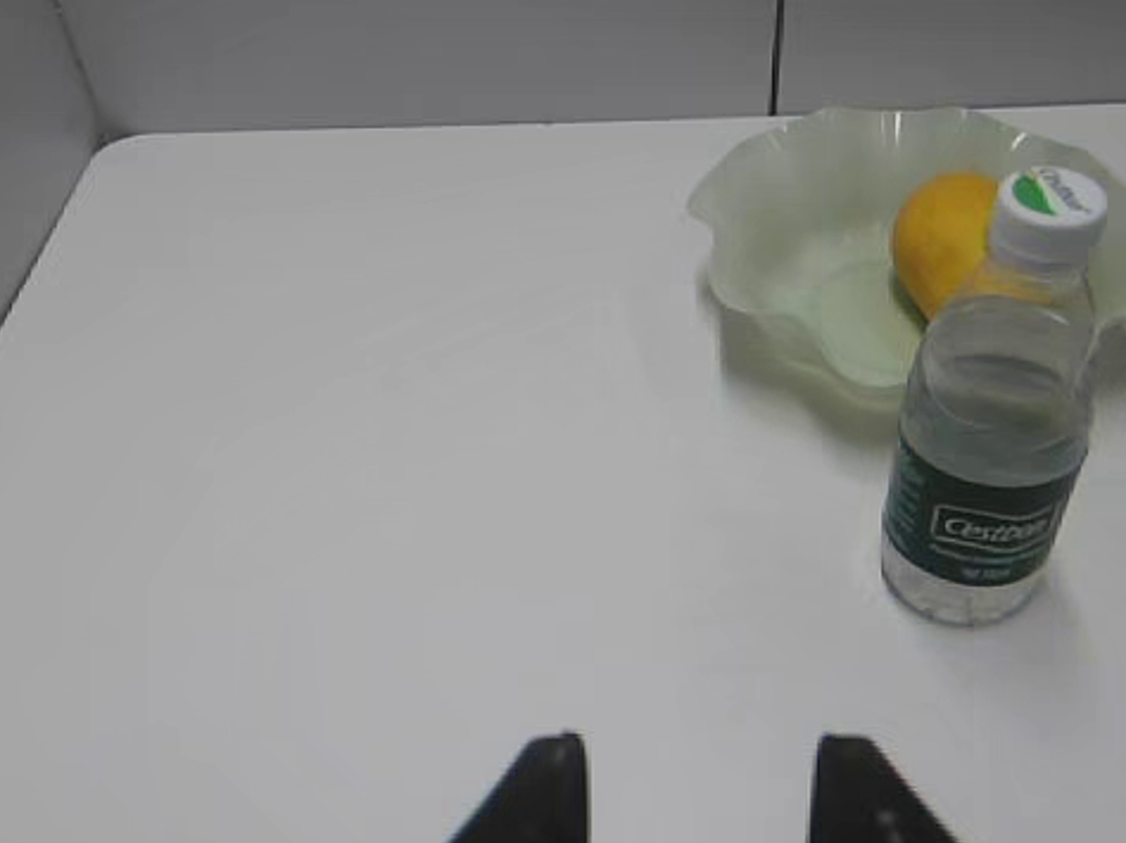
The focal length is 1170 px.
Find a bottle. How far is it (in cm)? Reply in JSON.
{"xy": [994, 430], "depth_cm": 37.1}
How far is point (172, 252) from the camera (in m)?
0.603
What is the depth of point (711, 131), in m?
0.687
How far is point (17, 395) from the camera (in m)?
0.528
